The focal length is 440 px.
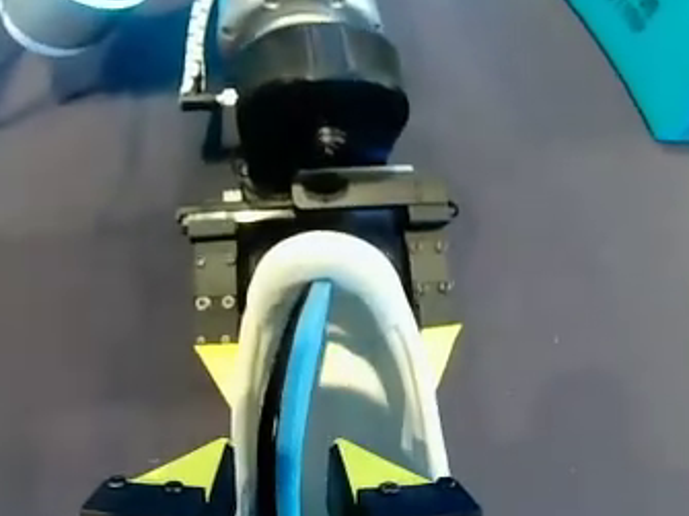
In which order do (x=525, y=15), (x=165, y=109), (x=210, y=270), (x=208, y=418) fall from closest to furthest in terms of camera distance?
1. (x=210, y=270)
2. (x=208, y=418)
3. (x=165, y=109)
4. (x=525, y=15)

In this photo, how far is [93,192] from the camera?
0.837 feet

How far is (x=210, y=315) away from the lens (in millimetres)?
185

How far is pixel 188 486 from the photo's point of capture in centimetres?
8.1

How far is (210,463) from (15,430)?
0.211 metres

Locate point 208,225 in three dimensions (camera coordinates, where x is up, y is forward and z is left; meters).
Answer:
(0.016, 0.194, 0.062)

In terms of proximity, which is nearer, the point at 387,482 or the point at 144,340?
the point at 387,482

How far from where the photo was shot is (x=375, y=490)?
0.084m

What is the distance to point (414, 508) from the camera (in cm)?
7.6

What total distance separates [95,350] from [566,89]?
1.278 ft

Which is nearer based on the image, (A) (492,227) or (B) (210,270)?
(B) (210,270)

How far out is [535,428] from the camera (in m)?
0.219

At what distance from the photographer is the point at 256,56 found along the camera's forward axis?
144mm

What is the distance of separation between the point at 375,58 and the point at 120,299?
0.195 meters

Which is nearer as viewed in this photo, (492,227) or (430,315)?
(430,315)

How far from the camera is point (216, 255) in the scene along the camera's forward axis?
19.4 centimetres

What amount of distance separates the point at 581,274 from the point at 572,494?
13.6 cm

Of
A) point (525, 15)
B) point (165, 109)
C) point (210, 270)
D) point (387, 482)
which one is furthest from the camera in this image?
point (525, 15)

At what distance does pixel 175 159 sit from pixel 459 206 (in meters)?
0.184

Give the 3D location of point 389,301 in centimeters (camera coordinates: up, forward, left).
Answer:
(-1.2, 12.3, -1.3)

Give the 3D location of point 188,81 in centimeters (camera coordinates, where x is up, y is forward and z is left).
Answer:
(9.9, 21.4, 8.3)

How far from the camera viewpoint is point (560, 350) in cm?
23.5

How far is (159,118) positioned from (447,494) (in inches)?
11.36
